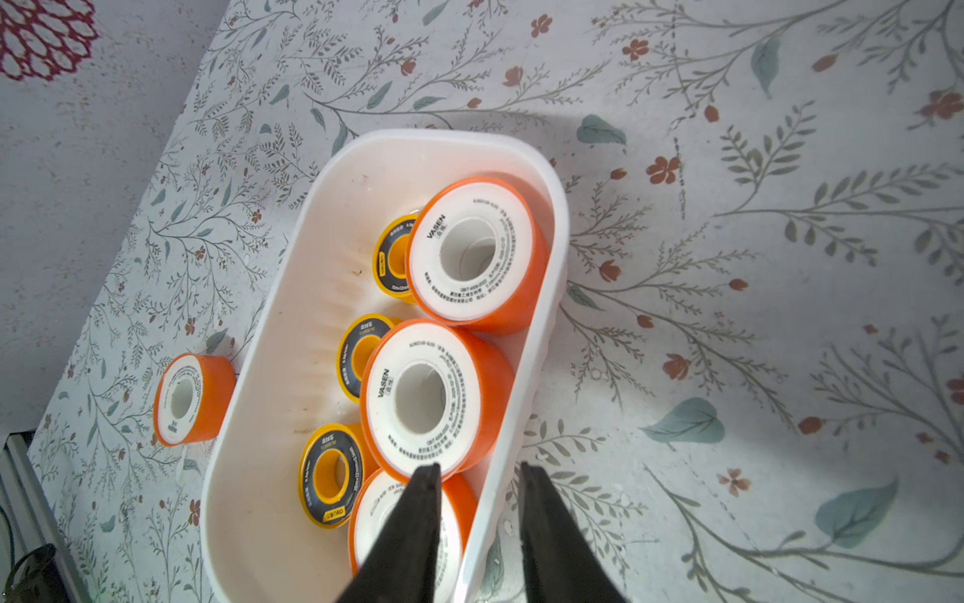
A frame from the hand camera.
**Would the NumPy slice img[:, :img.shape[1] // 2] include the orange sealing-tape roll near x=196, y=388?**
yes

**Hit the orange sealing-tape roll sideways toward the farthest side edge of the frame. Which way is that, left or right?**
right

